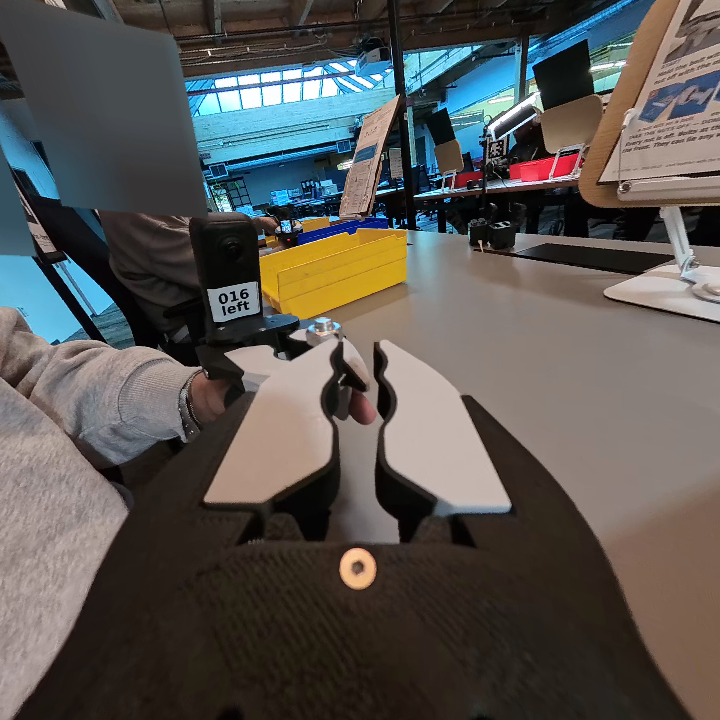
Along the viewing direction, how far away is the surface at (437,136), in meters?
Maybe 2.537 meters.
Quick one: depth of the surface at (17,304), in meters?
The depth is 3.137 meters.
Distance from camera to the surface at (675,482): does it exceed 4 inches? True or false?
true
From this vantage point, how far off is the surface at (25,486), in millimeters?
It's 212 millimeters away.
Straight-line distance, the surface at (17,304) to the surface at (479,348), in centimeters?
Estimated: 465.2 centimeters.
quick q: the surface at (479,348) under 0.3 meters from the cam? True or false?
false
